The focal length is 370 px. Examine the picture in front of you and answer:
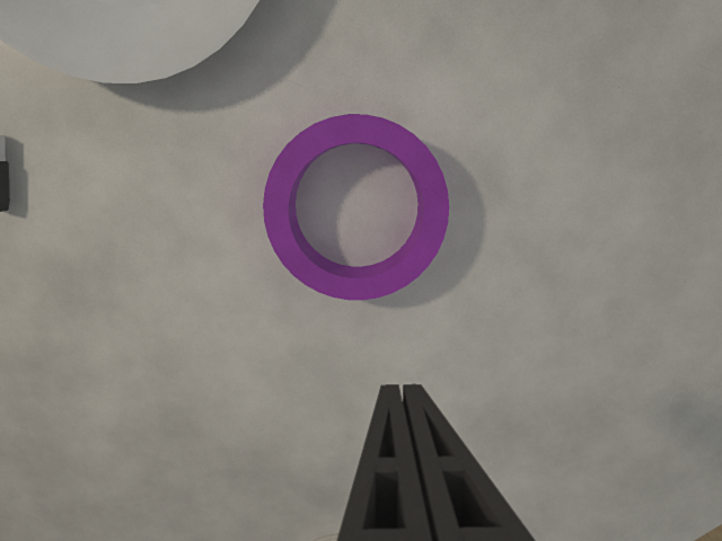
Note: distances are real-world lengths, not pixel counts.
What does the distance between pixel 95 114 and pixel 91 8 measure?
2.07 inches

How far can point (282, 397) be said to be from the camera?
27.0 cm

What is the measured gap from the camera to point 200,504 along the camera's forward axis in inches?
11.88

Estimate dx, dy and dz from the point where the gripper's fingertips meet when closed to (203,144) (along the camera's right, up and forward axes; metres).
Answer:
(-0.103, 0.111, 0.124)

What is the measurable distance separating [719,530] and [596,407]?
151.1 centimetres

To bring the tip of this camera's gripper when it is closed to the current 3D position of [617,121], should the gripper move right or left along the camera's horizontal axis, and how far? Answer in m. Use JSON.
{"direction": "right", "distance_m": 0.139}

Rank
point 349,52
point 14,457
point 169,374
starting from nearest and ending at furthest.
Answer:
point 349,52, point 169,374, point 14,457

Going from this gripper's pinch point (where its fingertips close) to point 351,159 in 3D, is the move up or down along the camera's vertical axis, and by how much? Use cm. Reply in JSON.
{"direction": "up", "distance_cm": 10.3}

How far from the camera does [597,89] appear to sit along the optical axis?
20.7 centimetres

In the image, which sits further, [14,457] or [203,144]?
[14,457]

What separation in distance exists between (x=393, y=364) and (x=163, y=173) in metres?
0.195

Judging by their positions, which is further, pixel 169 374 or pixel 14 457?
pixel 14 457

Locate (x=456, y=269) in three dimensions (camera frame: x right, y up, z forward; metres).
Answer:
(0.062, 0.000, 0.240)

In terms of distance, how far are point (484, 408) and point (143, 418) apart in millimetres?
256

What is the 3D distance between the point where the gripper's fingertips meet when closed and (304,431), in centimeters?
21.2

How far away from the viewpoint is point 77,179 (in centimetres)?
22.3

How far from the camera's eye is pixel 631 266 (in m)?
0.239

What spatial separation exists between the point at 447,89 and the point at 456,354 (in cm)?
17.1

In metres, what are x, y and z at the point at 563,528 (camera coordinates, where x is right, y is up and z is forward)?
(0.171, -0.218, 0.309)

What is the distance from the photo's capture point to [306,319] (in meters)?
0.251

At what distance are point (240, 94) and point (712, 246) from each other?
307 millimetres

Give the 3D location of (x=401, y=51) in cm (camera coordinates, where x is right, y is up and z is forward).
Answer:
(2.2, 12.1, 20.1)

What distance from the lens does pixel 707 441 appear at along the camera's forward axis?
0.924ft

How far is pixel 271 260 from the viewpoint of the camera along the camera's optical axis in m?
0.238

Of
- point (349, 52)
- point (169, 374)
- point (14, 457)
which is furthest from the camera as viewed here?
point (14, 457)

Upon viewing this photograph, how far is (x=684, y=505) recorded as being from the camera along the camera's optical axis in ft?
0.989
